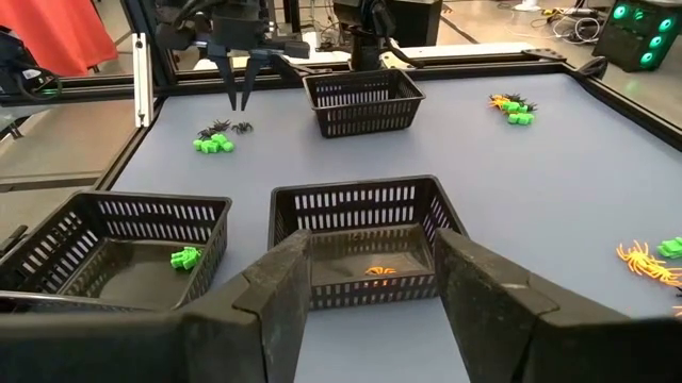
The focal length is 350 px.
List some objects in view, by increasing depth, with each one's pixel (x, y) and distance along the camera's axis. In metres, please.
1. orange plastic spider: [638, 260], 0.307 m
2. green plastic toy: [187, 259], 0.309 m
3. black plastic basket: [99, 251], 0.330 m
4. black plastic basket: [372, 242], 0.334 m
5. green plastic toy: [217, 143], 0.467 m
6. green plastic toy: [518, 118], 0.499 m
7. black plastic spider: [217, 126], 0.515 m
8. orange plastic spider: [497, 101], 0.546 m
9. black plastic basket: [353, 103], 0.549 m
10. red cloth: [65, 37], 2.404 m
11. black computer tower: [637, 35], 2.764 m

